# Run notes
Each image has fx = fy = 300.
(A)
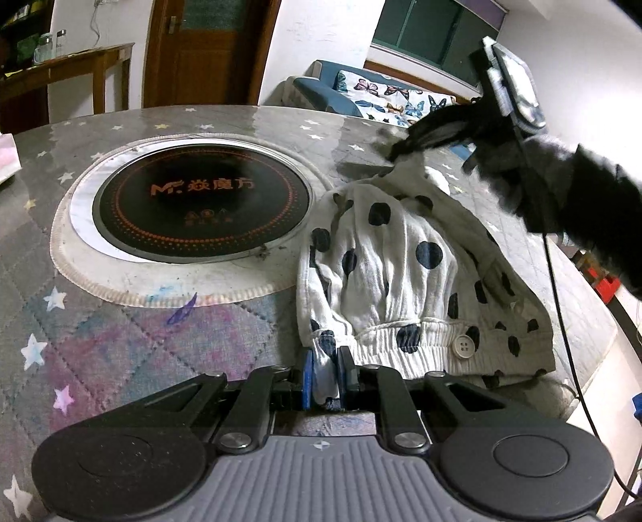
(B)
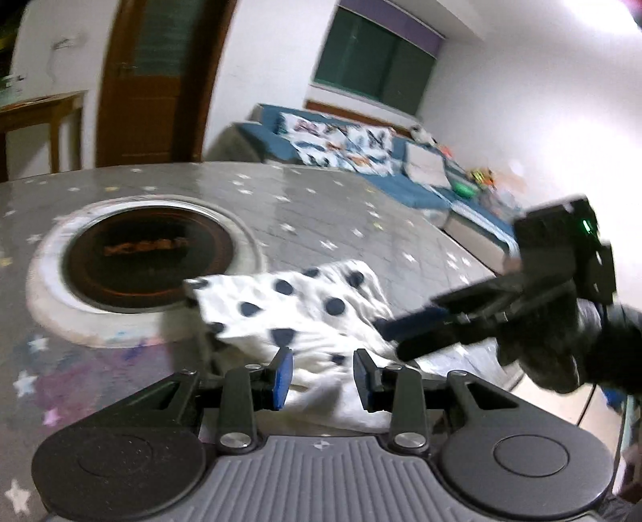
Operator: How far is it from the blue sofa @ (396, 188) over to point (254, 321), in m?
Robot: The 3D distance between the blue sofa @ (396, 188) and point (254, 321) comes to 2.28 m.
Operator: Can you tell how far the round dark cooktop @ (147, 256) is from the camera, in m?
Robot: The photo places the round dark cooktop @ (147, 256) at a depth of 0.32 m.
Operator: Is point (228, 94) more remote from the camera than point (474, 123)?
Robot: nope
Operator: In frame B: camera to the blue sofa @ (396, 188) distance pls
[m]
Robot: The camera's distance to the blue sofa @ (396, 188) comes out to 2.27 m.
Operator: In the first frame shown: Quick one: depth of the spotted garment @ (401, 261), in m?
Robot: The spotted garment @ (401, 261) sits 0.19 m from the camera.
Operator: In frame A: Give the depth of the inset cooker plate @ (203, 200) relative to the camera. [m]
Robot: From the lens, the inset cooker plate @ (203, 200) is about 0.27 m away.
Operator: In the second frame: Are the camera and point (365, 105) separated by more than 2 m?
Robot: yep
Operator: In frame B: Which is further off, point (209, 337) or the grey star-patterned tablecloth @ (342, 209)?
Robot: Measured from the camera, the farther of point (209, 337) and the grey star-patterned tablecloth @ (342, 209) is the grey star-patterned tablecloth @ (342, 209).
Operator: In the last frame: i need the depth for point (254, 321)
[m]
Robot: Relative to the camera, point (254, 321) sits at a depth of 0.24 m.
